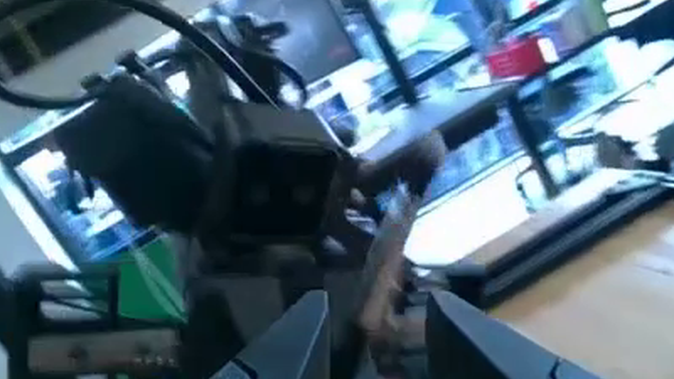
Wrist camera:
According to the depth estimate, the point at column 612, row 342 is four hundred eighty-seven millimetres from the camera.
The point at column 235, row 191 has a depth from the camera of two hundred eleven millimetres.
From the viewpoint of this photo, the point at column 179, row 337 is one hundred ninety millimetres away.
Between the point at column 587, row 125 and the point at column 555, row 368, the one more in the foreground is the point at column 555, row 368.
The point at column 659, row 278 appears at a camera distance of five hundred thirty-seven millimetres.
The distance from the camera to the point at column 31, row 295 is one hundred seventy-nine millimetres.
